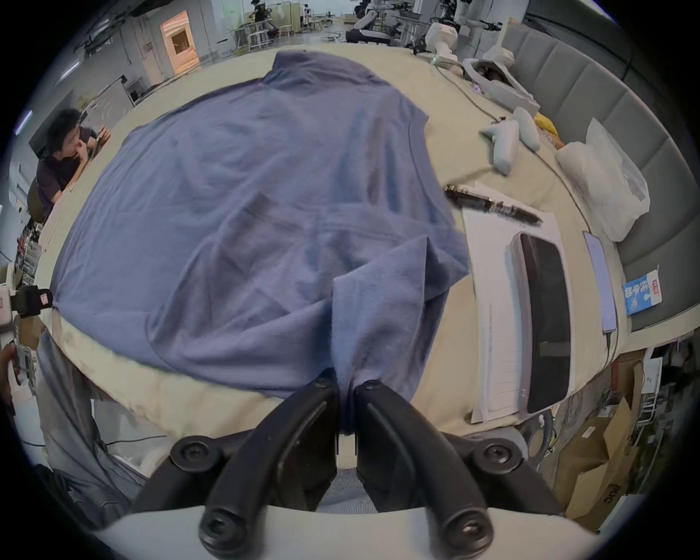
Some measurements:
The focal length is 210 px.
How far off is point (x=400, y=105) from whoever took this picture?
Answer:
Around 20.5 cm.
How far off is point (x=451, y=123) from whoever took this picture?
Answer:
Around 22.2 cm.
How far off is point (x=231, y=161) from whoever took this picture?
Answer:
Around 15.9 cm.
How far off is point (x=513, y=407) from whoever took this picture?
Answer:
Around 11.3 cm.
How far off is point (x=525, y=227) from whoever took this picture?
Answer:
Around 16.4 cm.
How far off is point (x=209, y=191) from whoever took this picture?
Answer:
Around 14.7 cm.
